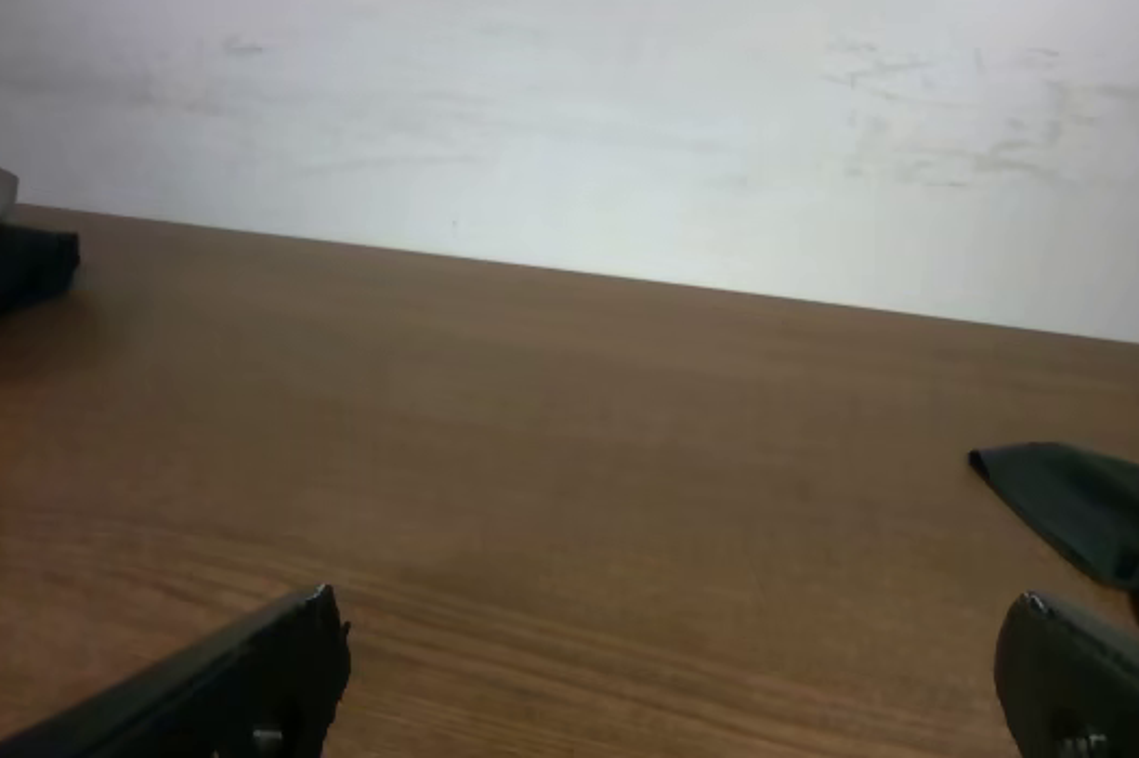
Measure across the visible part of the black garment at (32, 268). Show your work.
Real size: about 5.5 cm
Endpoints: (32, 230), (32, 302)
Size in the image = 302 - 230 = 72 px
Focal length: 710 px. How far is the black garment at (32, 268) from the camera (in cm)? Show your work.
Distance = focal length * real size / size in the image = 710 * 5.5 / 72 = 54.2 cm
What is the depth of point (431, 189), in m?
0.654
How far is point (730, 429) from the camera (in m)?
0.433
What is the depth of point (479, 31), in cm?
58.0
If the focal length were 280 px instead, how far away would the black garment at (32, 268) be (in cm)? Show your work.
Distance = focal length * real size / size in the image = 280 * 5.5 / 72 = 21.4 cm
